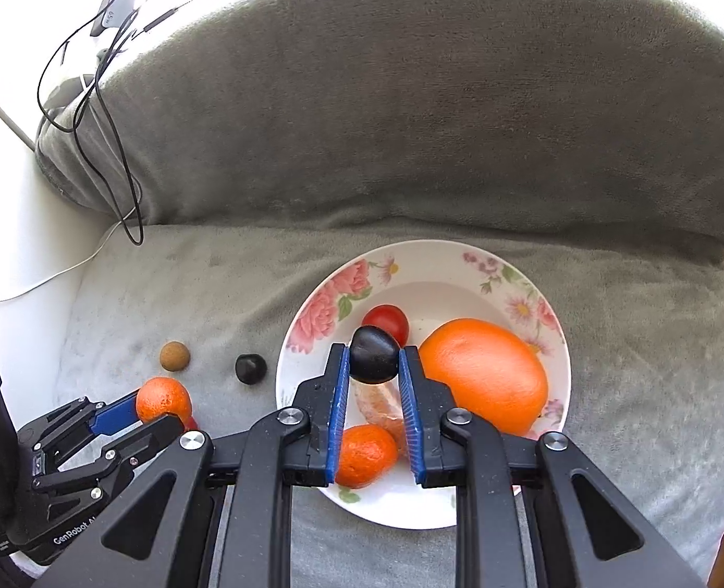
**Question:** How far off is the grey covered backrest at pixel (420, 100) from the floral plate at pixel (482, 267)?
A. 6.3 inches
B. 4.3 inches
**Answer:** B

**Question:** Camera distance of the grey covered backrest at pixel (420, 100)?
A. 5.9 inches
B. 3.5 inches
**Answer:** A

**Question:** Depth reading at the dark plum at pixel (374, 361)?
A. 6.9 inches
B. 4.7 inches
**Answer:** B

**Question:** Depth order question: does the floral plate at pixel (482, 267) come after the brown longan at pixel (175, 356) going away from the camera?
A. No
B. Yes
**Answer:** A

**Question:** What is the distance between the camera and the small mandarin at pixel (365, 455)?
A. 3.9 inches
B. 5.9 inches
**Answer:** B

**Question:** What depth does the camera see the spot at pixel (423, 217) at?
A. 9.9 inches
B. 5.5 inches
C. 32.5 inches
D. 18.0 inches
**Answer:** A

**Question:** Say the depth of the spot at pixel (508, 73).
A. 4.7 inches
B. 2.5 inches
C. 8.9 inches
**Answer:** A

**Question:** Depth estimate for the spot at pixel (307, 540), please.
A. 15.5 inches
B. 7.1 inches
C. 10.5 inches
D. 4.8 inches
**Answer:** B

